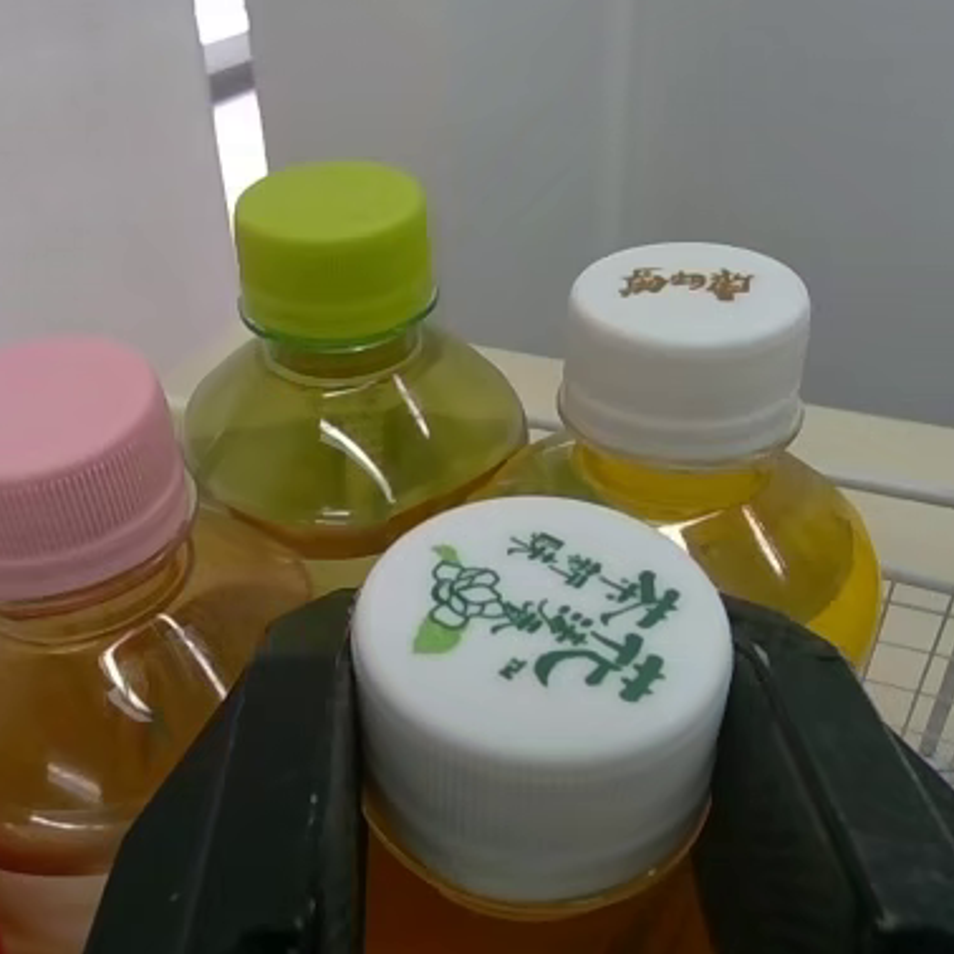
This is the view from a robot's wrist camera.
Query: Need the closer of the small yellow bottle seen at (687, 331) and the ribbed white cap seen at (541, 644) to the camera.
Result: The ribbed white cap
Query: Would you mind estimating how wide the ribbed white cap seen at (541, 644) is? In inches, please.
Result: 1 in
